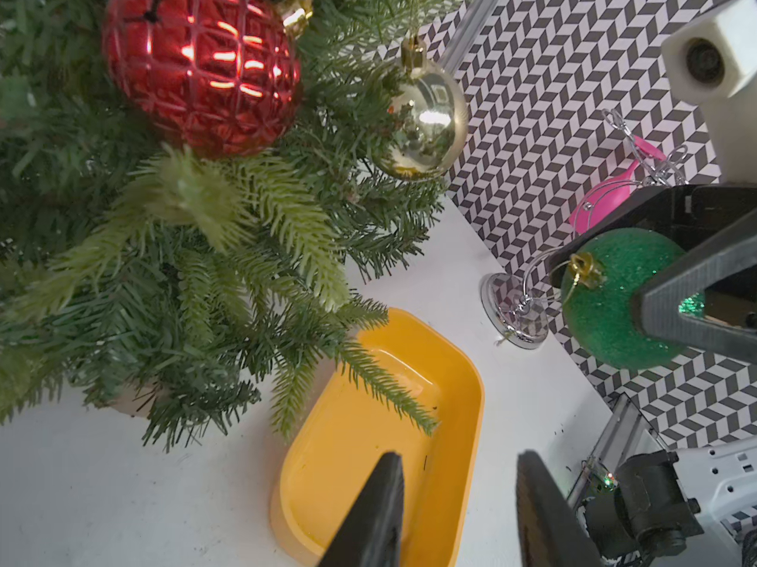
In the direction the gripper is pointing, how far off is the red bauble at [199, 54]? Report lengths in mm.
Roughly 56 mm
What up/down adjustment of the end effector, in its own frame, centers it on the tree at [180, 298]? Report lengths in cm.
Down 2.1 cm
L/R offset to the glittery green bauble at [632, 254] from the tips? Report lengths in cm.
Right 8.2 cm
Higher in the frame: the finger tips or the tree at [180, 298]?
The tree at [180, 298]
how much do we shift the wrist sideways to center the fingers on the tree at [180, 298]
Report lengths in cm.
Left 11.6 cm
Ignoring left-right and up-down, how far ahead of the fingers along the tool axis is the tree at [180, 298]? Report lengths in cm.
Roughly 8.9 cm
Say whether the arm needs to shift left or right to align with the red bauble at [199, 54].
Left
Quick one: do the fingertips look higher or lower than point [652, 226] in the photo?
Lower
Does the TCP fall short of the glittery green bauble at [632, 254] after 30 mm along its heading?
Yes
